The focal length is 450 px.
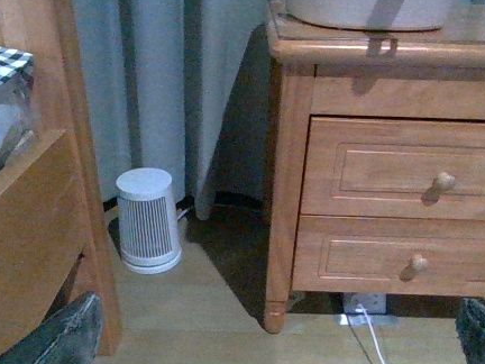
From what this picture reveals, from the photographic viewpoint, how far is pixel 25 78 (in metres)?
0.489

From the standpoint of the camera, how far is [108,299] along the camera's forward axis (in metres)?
0.668

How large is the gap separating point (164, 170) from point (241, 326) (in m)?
0.362

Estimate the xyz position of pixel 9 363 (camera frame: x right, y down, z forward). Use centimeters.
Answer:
(-3.9, 3.1, 7.3)

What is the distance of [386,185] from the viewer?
0.627m

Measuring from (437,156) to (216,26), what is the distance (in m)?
0.470

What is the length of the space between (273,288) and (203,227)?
40.5cm

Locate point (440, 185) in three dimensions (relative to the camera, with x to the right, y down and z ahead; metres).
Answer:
(0.272, 0.006, 0.616)

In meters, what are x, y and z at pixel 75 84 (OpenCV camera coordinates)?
(-0.201, -0.116, 0.547)

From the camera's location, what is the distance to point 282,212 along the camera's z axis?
0.650m

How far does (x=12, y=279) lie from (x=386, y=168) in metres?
0.473

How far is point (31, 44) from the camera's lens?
489 mm

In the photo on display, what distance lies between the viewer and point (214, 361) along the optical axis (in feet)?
2.427

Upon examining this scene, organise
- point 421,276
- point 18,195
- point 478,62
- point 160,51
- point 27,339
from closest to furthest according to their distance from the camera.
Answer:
point 27,339, point 18,195, point 478,62, point 421,276, point 160,51

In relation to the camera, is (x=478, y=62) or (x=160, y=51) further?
(x=160, y=51)

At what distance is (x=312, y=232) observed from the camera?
0.668 metres

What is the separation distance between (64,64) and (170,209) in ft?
1.453

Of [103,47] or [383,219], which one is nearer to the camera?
[383,219]

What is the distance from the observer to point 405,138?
23.41 inches

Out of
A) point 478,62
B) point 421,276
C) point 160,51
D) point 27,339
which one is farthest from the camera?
point 160,51

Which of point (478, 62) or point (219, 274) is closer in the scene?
point (478, 62)

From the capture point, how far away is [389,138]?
1.953ft
